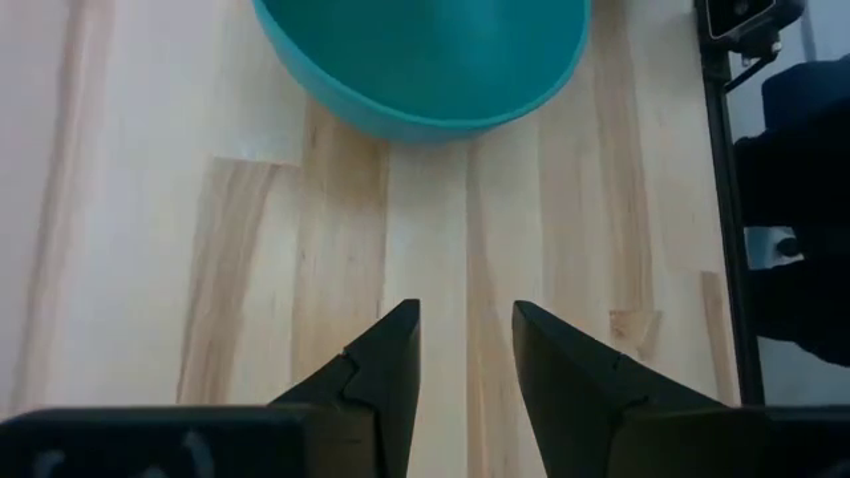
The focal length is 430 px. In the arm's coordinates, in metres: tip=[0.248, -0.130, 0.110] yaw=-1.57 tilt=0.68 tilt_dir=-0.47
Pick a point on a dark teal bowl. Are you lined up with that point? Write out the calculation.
Dark teal bowl: pixel (425, 60)
Going straight down, the gripper lands at: (374, 334)
Gap right in the picture: about 0.021 m
Gap up in the picture: about 0.147 m
Picture right, in the arm's axes = (cos(yaw), sin(yaw)) = (cos(-1.57), sin(-1.57)) = (0.001, -1.000)
Picture up, in the arm's axes = (-sin(yaw), cos(yaw)) = (1.000, 0.001)
Move = gap right * picture right + gap up * picture up = 0.021 * (0.001, -1.000) + 0.147 * (1.000, 0.001) = (0.147, -0.021) m
New position = tip + move = (0.248, -0.130) + (0.147, -0.021) = (0.395, -0.151) m
Length of the move = sqrt(0.147^2 + (-0.021)^2) = 0.148 m
Lined up (within 0.02 m)? 0.148 >= 0.02, so no
